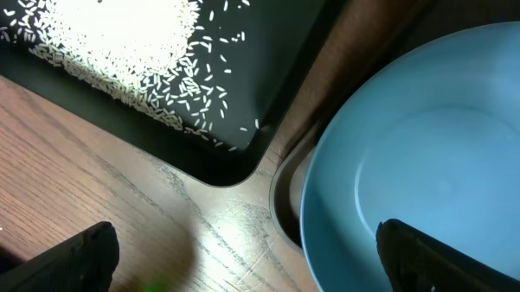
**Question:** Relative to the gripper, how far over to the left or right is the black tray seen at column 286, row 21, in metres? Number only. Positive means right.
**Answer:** 0.028

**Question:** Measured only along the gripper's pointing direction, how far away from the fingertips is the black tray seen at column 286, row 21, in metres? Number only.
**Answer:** 0.130

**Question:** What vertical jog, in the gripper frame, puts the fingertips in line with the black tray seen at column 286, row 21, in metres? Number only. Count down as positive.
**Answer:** -0.060

